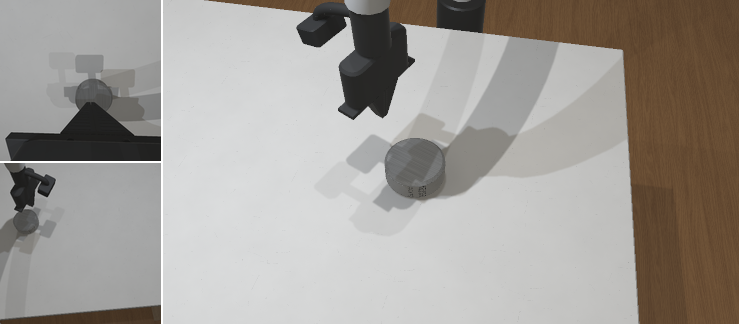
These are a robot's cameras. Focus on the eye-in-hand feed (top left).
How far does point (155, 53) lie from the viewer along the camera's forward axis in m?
0.215

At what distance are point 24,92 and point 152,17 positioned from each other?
339 mm

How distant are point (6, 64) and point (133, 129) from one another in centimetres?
37.9

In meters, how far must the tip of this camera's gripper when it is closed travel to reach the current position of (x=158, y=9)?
0.241

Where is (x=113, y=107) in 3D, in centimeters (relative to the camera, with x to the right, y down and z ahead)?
(8.9, 7.4, 25.5)

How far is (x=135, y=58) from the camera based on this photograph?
0.218 metres

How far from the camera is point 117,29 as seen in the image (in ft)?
0.659

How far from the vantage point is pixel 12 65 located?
0.734 ft

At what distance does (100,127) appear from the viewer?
0.070m

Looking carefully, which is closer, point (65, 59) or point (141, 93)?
point (65, 59)

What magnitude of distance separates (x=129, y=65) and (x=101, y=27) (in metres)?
0.108

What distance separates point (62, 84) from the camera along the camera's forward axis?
0.777ft

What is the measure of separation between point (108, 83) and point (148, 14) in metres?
0.164

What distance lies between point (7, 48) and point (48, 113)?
0.616 ft

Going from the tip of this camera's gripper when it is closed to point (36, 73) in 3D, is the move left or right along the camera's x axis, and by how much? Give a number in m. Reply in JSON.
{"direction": "left", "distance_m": 0.120}

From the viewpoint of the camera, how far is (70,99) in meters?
0.249

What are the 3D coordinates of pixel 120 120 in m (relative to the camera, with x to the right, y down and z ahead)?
(0.115, 0.115, 0.267)

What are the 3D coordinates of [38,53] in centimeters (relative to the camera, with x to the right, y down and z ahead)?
(-9.5, -6.2, 21.6)

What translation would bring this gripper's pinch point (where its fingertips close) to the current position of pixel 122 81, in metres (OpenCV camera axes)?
(0.091, -0.030, 0.118)

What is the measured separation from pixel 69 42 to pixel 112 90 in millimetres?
156

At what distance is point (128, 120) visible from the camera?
266mm

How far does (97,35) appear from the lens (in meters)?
0.204

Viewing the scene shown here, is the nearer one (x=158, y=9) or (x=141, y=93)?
(x=158, y=9)
